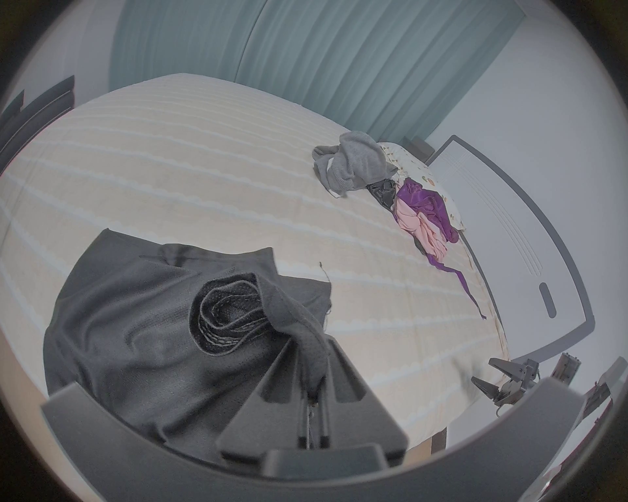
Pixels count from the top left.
I need the actual distance from the spot at pixel x=379, y=223 to the spot at pixel x=453, y=305, not the on-screen one. In meters, please. Leave out the unit.
0.311
Quick check: how far is the spot at pixel x=419, y=312 from the spot at pixel x=254, y=142 (meters)? Leave out the unit.
0.531
nearer the camera? the spot at pixel x=203, y=345 or the spot at pixel x=382, y=362
spot at pixel x=203, y=345
the depth at the spot at pixel x=254, y=142 (meters)? Leave out the unit.
0.361
For this image, determine the depth of the spot at pixel x=455, y=202. In meters, please. Leave out the unit.
0.851
